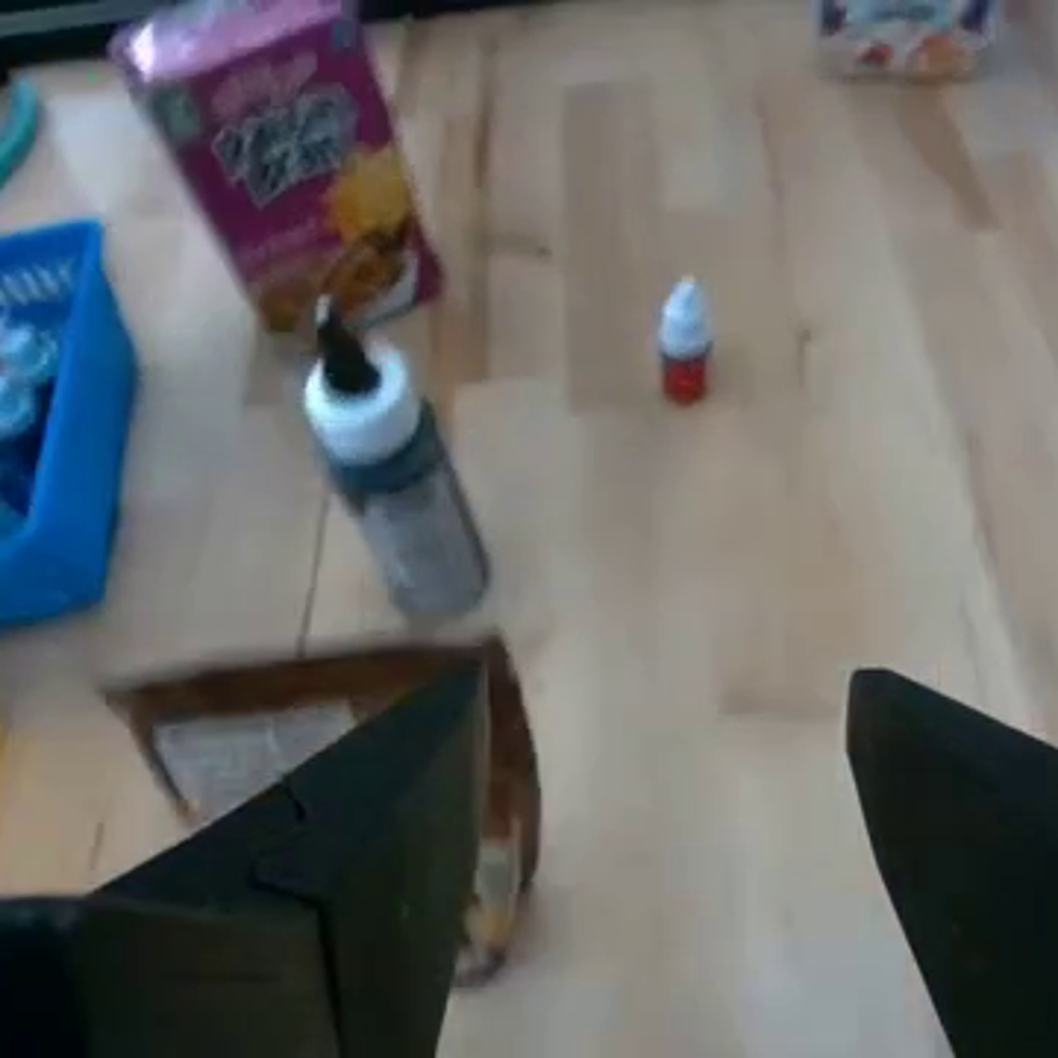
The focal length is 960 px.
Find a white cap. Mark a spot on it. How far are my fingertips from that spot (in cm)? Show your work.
Where the fingertips would meet: at (672, 704), depth ~ 11.0 cm
White cap: at (683, 336), depth ~ 32.6 cm
Ahead = object depth - fingertip depth = 32.6 - 11.0 = 21.6 cm
Right of the fingertips ~ 2.4 cm
Down from the fingertips ~ -8.8 cm
Distance = sqrt(ahead**2 + right**2 + down**2) = sqrt(21.6**2 + 2.4**2 + (-8.8)**2) = 23.4 cm
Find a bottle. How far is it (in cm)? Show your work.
Location: (371, 415)
Edge pixels: (332, 478), (439, 437)
Apparent span = sqrt((439 - 332)**2 + (478 - 437)**2) = 115 px
Physical span ~ 3.0 cm
Distance from the camera = focal length * physical span / apparent span = 960 * 3.0 / 115 = 25.0 cm
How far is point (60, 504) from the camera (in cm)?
29.5
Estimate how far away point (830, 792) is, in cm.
26.8
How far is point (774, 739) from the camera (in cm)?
27.8
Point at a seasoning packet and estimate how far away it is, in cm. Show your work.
Location: (254, 86)
Edge pixels: (197, 203), (386, 109)
Apparent span = sqrt((386 - 197)**2 + (203 - 109)**2) = 211 px
Physical span ~ 7.1 cm
Distance from the camera = focal length * physical span / apparent span = 960 * 7.1 / 211 = 32.3 cm
